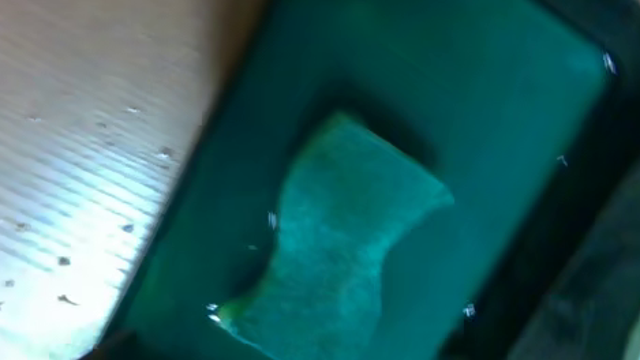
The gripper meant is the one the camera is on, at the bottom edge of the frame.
How far left or right should I steer the arm to line up with the green sponge near 360,194? Reply in plain English. -> The left-right offset of the green sponge near 360,194 with respect to the end effector is 0.031 m right.
If the gripper moves 0.3 m in the direction it points, is it still short of the green sponge near 360,194, or not? -> no
